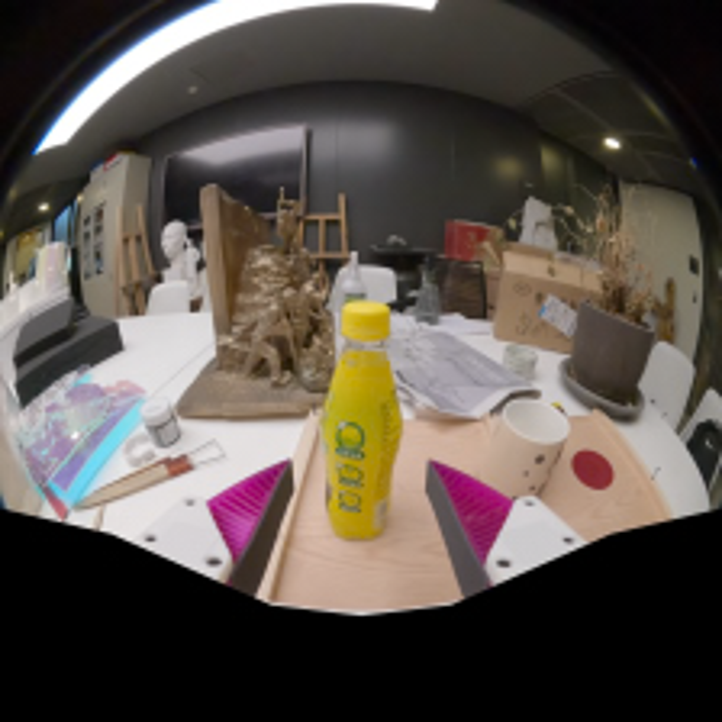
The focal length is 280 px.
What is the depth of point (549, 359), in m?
0.679
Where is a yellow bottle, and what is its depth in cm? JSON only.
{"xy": [362, 423], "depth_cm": 18.6}
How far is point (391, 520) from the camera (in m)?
0.268
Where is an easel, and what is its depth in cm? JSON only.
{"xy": [130, 288], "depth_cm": 189.9}
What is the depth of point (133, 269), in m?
1.877
